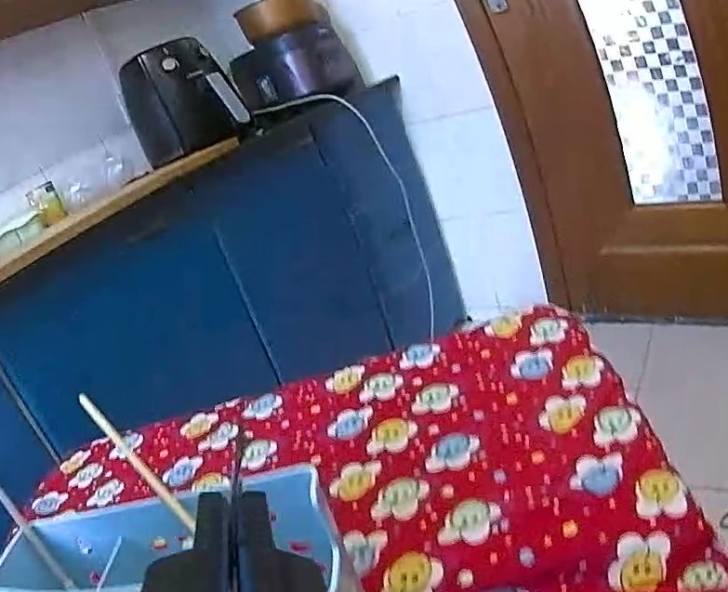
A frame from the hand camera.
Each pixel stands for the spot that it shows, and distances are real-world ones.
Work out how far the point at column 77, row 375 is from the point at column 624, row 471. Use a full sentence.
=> From the point at column 77, row 375 to the point at column 624, row 471 it is 31in.
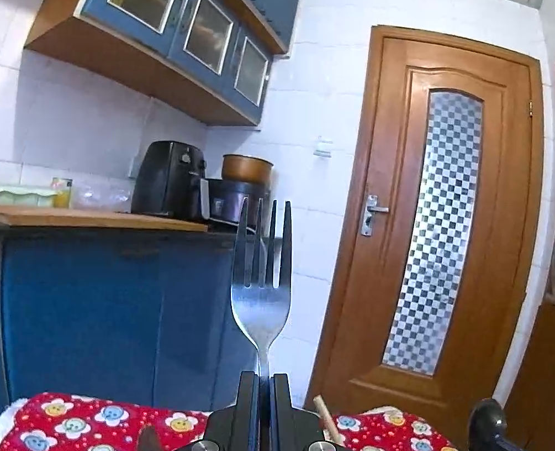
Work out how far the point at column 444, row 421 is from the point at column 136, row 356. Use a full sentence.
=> From the point at column 444, row 421 to the point at column 136, row 356 it is 53in.
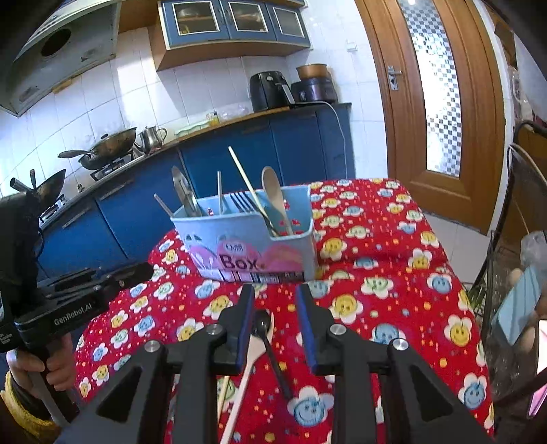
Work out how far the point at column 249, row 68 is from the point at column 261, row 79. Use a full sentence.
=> From the point at column 249, row 68 to the point at column 261, row 79 it is 15in.
